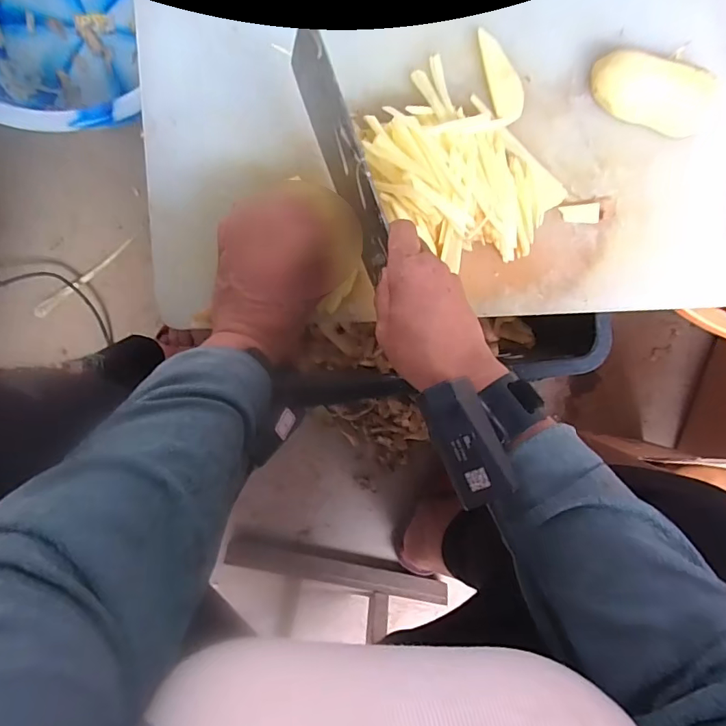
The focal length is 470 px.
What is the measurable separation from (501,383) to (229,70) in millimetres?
350

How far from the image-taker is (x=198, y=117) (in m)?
0.396

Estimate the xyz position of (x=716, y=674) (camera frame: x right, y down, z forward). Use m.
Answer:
(0.167, 0.147, 0.220)

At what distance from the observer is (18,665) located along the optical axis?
13.9 centimetres

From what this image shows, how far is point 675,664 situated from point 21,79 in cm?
90.0

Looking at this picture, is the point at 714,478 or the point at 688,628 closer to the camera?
the point at 688,628

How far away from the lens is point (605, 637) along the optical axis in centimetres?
24.4

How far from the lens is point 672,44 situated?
0.437 m

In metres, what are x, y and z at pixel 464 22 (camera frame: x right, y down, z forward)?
(0.091, -0.304, 0.415)

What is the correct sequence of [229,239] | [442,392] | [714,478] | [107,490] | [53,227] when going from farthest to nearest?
[53,227], [714,478], [229,239], [442,392], [107,490]

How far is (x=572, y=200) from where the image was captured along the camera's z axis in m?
0.441

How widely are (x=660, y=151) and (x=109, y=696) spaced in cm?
55.9

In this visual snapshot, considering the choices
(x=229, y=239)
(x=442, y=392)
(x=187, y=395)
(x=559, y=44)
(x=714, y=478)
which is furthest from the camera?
(x=714, y=478)

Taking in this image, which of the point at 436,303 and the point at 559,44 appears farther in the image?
the point at 559,44

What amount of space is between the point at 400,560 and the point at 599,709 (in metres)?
0.517

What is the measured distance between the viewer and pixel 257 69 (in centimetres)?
40.5

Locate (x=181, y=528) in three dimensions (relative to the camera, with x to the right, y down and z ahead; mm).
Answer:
(-88, 80, 226)

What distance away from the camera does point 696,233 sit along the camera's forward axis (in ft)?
1.483

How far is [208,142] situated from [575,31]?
0.354 meters

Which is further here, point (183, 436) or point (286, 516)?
point (286, 516)

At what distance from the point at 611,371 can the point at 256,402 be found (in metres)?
0.631

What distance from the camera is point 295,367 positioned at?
1.938ft

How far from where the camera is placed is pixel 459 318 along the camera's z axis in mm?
304
